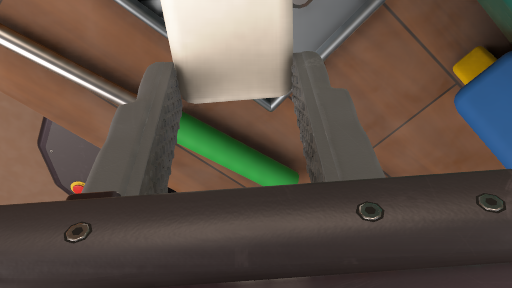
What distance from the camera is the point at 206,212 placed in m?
0.074

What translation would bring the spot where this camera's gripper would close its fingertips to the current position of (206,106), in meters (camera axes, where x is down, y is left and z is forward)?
(-0.010, 0.037, 0.222)

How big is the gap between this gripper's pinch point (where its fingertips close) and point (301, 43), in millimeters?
194

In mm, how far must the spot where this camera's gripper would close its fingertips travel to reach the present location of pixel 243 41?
19

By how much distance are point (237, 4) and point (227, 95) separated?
0.035 metres

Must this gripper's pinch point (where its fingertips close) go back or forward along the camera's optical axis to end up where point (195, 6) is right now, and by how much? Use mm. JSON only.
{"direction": "back", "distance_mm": 23}

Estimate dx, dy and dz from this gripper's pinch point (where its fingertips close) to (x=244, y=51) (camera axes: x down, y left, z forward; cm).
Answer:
(-0.8, -0.4, -1.3)

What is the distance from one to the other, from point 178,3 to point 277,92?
0.048m

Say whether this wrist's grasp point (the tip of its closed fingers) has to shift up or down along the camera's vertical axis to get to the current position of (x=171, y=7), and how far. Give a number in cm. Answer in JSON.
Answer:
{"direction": "up", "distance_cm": 2.1}

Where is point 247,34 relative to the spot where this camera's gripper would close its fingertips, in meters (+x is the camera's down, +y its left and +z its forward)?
(-0.013, -0.005, -0.016)

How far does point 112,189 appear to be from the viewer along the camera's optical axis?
9.9 centimetres

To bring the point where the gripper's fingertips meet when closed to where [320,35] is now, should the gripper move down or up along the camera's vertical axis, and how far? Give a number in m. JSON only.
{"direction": "up", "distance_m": 0.063}

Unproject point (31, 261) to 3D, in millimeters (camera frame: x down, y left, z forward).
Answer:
(19, 36, 68)

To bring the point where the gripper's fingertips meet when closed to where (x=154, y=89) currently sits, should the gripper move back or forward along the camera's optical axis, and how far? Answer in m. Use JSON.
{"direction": "back", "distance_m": 0.023}

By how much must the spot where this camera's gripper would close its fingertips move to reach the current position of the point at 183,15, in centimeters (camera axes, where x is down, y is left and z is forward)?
(-1.8, 1.6, -2.1)

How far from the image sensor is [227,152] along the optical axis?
15.06 inches

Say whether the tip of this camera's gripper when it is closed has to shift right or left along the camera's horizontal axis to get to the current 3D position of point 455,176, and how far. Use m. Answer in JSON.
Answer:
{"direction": "right", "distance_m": 0.045}

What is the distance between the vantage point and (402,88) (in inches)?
14.99

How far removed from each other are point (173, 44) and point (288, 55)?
41mm

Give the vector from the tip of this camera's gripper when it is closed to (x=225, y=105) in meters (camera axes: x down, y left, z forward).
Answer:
(-0.011, 0.020, 0.223)
